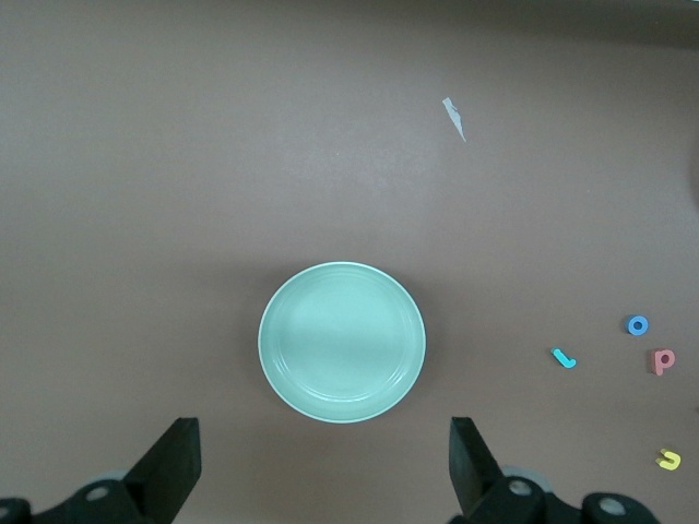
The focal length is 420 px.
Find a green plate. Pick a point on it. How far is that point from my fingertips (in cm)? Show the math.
Where the fingertips would meet: pixel (326, 426), depth ≈ 16.4 cm
Green plate: pixel (341, 341), depth ≈ 52.3 cm
Ahead = object depth - fingertip depth = 52.3 - 16.4 = 35.9 cm
Right of the fingertips ≈ -0.4 cm
Down from the fingertips ≈ 3.0 cm
Straight-line distance = √(ahead² + right² + down²) = √(35.9² + (-0.4)² + 3.0²) = 36.0 cm
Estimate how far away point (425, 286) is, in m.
0.52
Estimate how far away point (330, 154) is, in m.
0.50
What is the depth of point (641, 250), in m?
0.52
